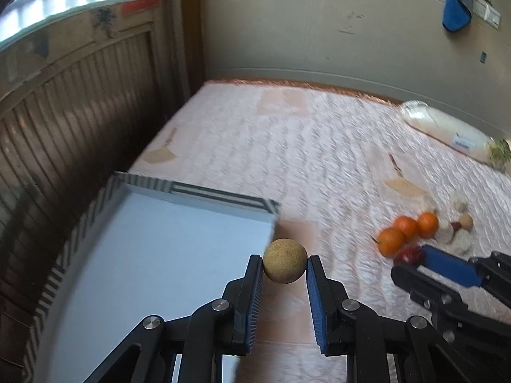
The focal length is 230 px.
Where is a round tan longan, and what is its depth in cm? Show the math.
Location: (285, 266)
Endpoints: (262, 261), (307, 261)
Span in the image = 307 − 262 = 45 px
Real span ≈ 2.4 cm
Distance from the camera = focal length × real span ÷ span in the image = 230 × 2.4 ÷ 45 = 12.3 cm
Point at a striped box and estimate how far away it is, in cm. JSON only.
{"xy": [198, 194], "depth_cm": 24.1}
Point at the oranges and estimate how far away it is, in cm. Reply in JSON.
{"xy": [406, 228], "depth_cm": 23.1}
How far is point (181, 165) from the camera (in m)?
0.311
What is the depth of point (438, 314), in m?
0.094
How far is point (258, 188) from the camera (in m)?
0.288
